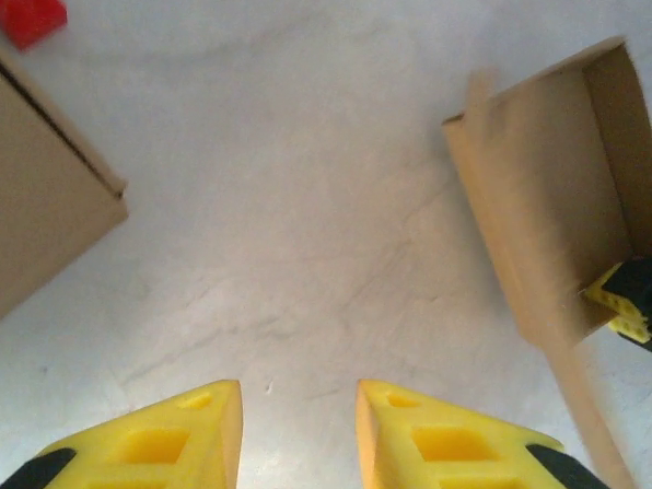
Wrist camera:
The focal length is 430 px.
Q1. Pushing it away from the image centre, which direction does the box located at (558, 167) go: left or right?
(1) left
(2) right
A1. 2

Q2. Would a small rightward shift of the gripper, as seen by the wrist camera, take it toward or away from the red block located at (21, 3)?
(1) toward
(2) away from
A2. 2

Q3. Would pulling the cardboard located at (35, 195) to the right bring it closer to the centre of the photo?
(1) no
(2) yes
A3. 2

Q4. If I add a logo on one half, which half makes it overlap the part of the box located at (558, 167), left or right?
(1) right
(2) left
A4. 1

